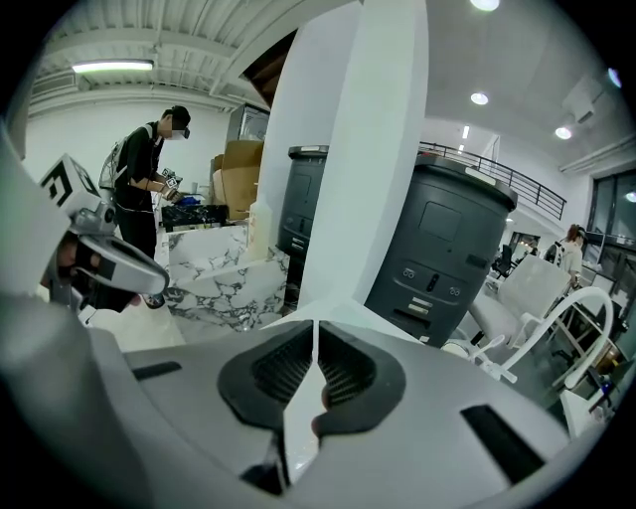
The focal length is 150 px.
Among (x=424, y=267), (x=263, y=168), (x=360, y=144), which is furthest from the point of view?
(x=263, y=168)

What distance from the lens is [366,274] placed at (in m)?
0.46

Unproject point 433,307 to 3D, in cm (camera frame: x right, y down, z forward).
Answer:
(52.9, 26.7, 56.0)

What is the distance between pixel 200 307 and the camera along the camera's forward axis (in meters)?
0.38

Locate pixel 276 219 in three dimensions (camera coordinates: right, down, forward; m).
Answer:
(-0.346, -0.252, 1.213)

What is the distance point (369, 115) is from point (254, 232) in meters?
0.54

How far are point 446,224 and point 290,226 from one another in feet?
2.90

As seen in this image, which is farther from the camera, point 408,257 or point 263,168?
point 263,168

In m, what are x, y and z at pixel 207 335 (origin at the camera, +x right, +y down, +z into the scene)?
(-0.406, 0.316, 0.429)

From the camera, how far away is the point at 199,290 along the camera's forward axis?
14.39 inches

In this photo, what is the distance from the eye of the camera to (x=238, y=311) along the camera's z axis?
1.672 feet

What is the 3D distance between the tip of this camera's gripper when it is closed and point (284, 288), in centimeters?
60.3

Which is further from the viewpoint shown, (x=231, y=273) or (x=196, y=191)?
(x=196, y=191)

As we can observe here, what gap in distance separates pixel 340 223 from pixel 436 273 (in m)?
0.48

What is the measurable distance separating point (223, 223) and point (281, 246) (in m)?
0.56

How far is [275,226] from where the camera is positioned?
119.0 cm

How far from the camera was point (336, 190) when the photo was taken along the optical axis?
416 mm

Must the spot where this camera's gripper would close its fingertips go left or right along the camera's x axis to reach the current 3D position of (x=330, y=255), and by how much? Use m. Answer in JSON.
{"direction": "right", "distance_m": 0.046}

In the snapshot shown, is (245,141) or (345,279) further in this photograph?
(245,141)

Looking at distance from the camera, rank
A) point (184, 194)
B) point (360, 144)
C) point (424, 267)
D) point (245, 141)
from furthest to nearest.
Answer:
point (184, 194) → point (245, 141) → point (424, 267) → point (360, 144)

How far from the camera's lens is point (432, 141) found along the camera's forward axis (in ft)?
11.89

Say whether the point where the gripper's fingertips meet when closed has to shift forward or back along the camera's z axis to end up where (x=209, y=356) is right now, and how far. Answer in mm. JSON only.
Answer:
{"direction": "back", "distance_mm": 63}

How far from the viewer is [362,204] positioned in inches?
14.73

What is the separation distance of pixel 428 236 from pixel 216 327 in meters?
0.89

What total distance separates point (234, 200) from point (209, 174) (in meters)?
2.57

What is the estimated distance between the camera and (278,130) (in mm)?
937

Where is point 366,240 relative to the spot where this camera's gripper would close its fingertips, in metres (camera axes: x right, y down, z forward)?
(0.135, -0.078, 0.280)
